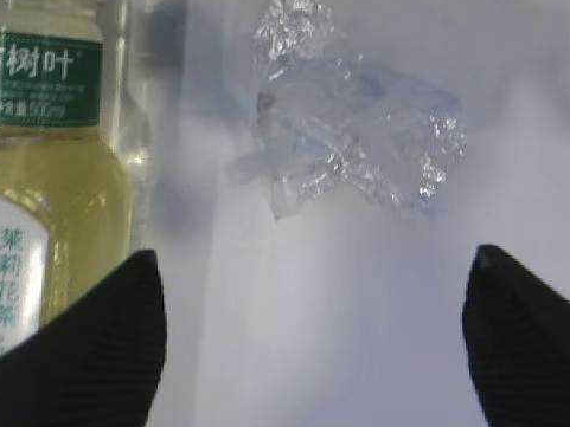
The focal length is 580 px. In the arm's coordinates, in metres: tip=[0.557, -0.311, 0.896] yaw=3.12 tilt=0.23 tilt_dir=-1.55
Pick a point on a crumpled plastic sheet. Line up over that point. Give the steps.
Crumpled plastic sheet: pixel (351, 129)
Spot straight below the gripper: (310, 167)
Error right in the image: about 0.015 m
Error up in the image: about 0.012 m
Image right, in the arm's axes = (cos(yaw), sin(yaw)) = (cos(3.12), sin(3.12)) = (-1.000, 0.022)
Image up, in the arm's axes = (-sin(yaw), cos(yaw)) = (-0.022, -1.000)
Move = error right * image right + error up * image up = 0.015 * (-1.000, 0.022) + 0.012 * (-0.022, -1.000) = (-0.015, -0.012) m
New position = tip + move = (0.557, -0.311) + (-0.015, -0.012) = (0.542, -0.323) m
Distance to move = sqrt((-0.015)^2 + (-0.012)^2) = 0.019 m
Lined up to begin with (within 0.02 m)? 0.019 < 0.02, so yes
